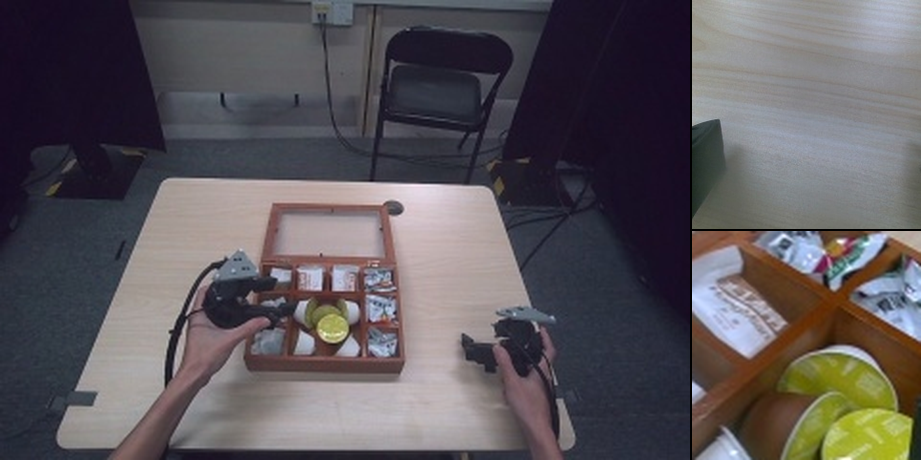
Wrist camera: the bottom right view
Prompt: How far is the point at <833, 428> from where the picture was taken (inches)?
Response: 8.2

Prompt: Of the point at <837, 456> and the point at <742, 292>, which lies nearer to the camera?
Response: point at <837, 456>

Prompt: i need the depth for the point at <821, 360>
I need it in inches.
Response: 8.7

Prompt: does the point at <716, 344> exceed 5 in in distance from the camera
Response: Yes.

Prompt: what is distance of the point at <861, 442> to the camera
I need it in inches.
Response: 8.1

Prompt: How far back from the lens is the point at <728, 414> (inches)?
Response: 7.7

